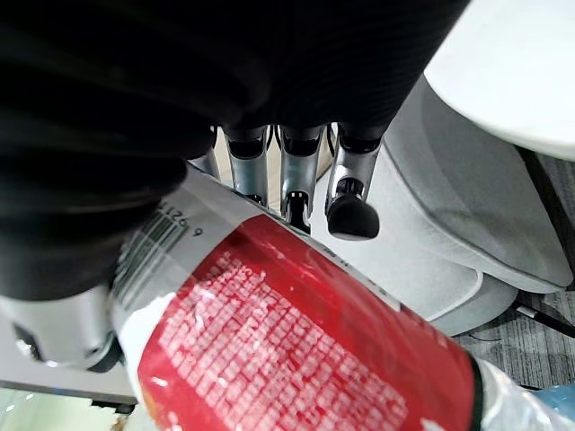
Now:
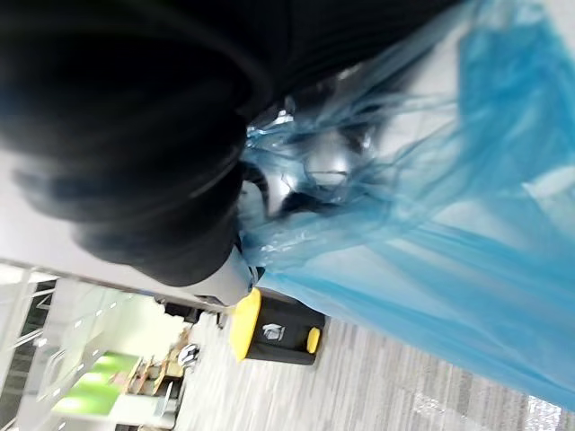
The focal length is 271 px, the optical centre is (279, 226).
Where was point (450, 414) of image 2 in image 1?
out of view
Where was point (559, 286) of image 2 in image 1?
out of view
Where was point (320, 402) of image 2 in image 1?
out of view
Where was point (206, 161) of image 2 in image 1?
on the gripper
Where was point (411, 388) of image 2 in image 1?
out of view
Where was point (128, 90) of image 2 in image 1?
on the gripper
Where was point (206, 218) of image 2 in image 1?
on the gripper
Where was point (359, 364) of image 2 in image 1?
out of view
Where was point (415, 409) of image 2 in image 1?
out of view
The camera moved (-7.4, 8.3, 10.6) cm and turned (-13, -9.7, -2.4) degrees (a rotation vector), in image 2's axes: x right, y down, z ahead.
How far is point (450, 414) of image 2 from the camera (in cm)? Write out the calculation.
Same point in image 1: out of view, so can't triangulate
Depth: about 74.6 cm
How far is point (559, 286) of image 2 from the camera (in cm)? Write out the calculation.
Same point in image 1: out of view, so can't triangulate
Depth: about 10.0 cm
